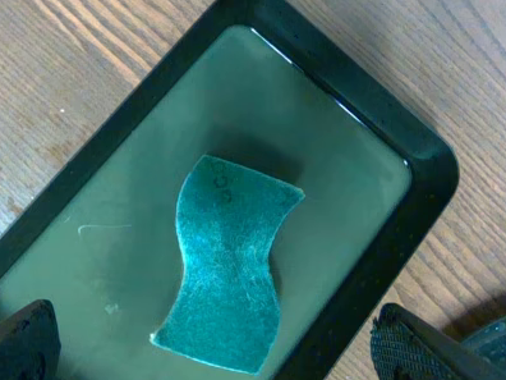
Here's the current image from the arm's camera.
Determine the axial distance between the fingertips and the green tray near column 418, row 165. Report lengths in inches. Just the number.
7.5

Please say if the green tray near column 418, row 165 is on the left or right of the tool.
right

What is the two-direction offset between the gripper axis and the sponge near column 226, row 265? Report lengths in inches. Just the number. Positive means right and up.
[0.3, -3.1]

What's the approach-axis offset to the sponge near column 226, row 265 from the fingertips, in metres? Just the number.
0.124

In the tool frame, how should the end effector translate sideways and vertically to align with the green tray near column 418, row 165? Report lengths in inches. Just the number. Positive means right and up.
[5.5, -1.8]

